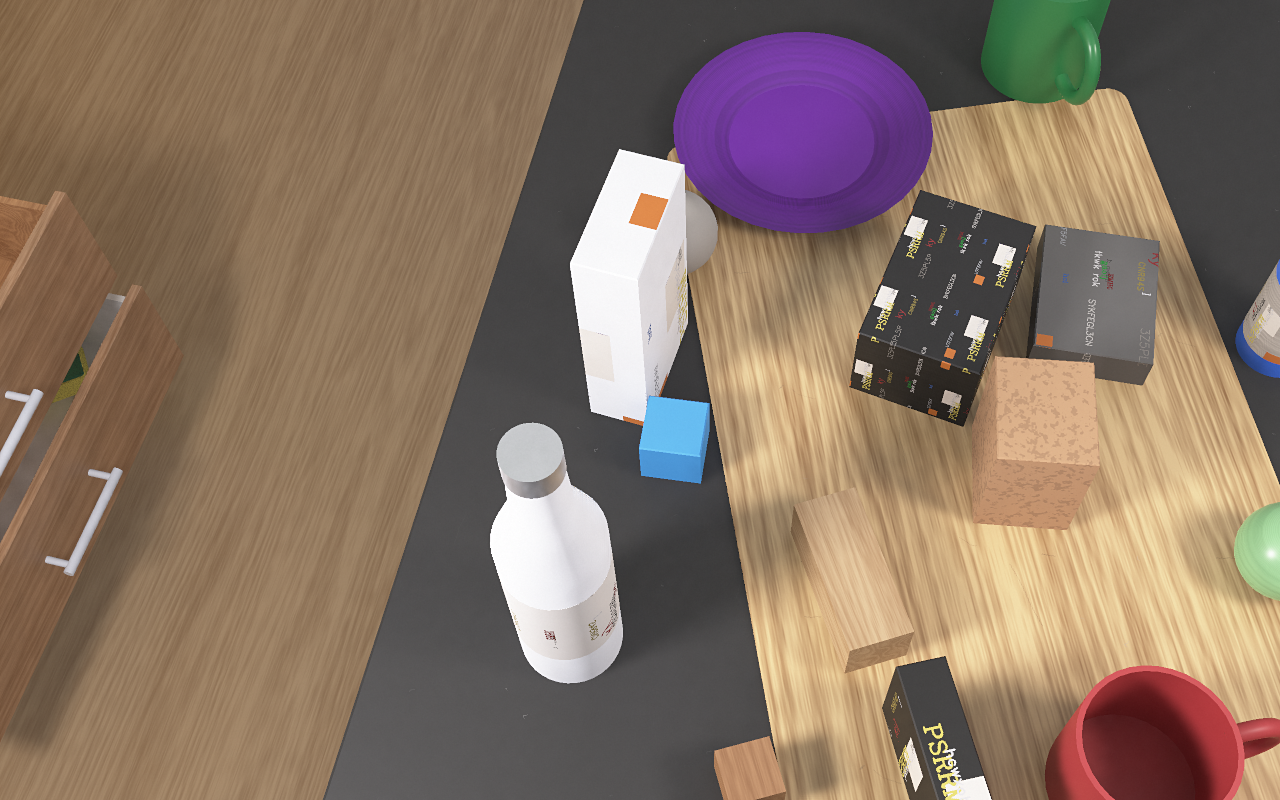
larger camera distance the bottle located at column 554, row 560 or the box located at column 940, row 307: box
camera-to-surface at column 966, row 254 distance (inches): 35.0
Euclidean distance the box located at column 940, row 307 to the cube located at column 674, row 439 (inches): 7.0
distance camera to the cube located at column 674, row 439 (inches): 34.2
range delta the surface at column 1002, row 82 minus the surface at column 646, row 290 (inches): 8.9
